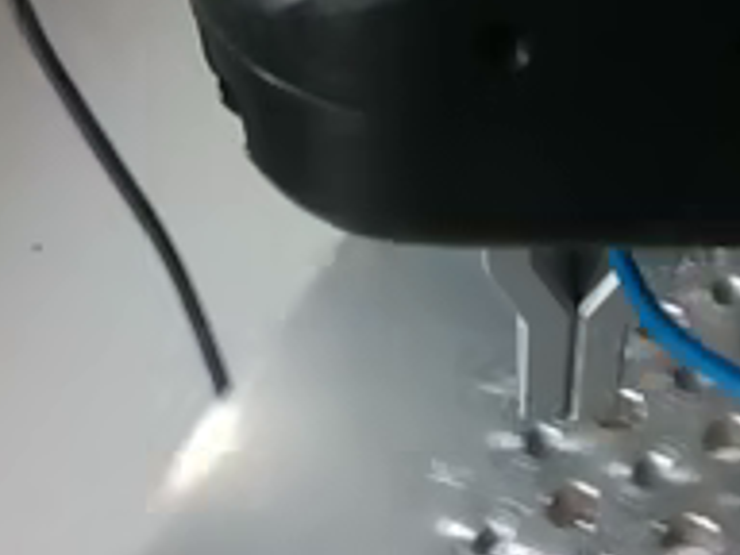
Prompt: Work out how far point (x=317, y=398) is from the camera's viewpoint. Report lengths in m. No need to be exact.
Response: approximately 0.22 m

Prompt: Work out how far point (x=545, y=533) is from the camera's viewpoint. Report lengths in m. No need to be exact.
Response: approximately 0.19 m

Prompt: Work out how far point (x=456, y=472) is from the camera's viewpoint. Report lengths in m. No need to be exact.
Response: approximately 0.20 m

Prompt: Work out how far point (x=302, y=422) is from the camera's viewpoint. Report lengths in m. No need to be exact.
Response: approximately 0.22 m

Prompt: Work out how far point (x=368, y=479) is from the camera's viewpoint. Report lengths in m. No need to be exact.
Response: approximately 0.20 m

Prompt: Work out how far point (x=425, y=294) is from the camera's viewpoint. Report lengths in m. No need to be exact.
Response: approximately 0.23 m

Prompt: Need depth of point (x=152, y=175) from the camera. Report lengths in m. No need to be exact.
Response: approximately 0.33 m

